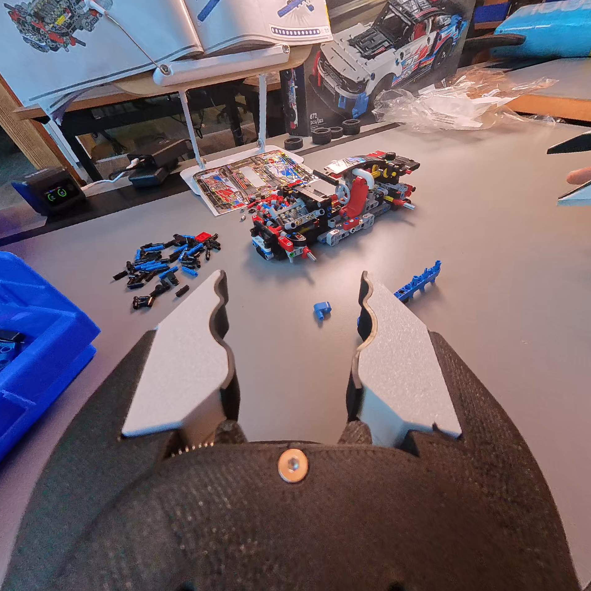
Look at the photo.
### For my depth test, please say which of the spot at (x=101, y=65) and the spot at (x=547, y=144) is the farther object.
the spot at (x=547, y=144)

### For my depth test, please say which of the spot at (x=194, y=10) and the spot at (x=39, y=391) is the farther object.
the spot at (x=194, y=10)

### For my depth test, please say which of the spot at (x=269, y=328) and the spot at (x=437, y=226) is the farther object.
the spot at (x=437, y=226)

